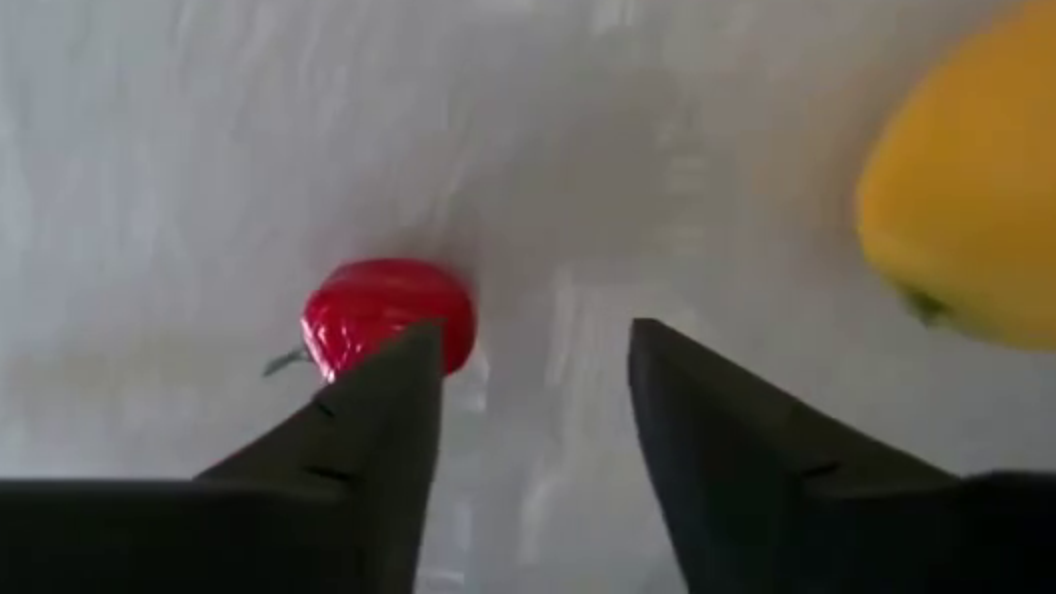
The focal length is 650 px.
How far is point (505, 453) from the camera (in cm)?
16.5
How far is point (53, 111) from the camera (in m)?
0.147
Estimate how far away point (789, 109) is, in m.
0.144
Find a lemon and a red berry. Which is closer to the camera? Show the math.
Lemon: at (1013, 175), depth ≈ 10.1 cm
Red berry: at (381, 309), depth ≈ 13.6 cm
Comparison: 10.1 < 13.6
Closer to the camera: lemon
